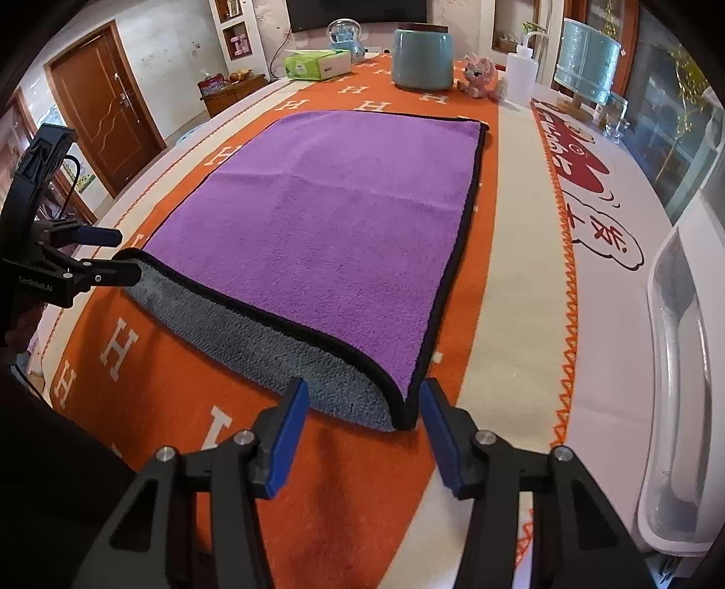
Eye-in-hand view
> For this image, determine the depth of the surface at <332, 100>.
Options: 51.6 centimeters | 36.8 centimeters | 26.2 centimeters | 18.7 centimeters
36.8 centimeters
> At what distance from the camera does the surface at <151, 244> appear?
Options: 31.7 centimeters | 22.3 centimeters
22.3 centimeters
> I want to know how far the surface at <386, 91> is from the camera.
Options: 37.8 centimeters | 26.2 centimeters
37.8 centimeters
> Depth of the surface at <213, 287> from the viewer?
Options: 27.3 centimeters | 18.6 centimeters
18.6 centimeters
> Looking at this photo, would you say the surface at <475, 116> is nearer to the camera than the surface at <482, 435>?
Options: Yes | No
No
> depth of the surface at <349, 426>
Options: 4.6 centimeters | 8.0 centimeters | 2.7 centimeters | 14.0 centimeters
14.0 centimeters
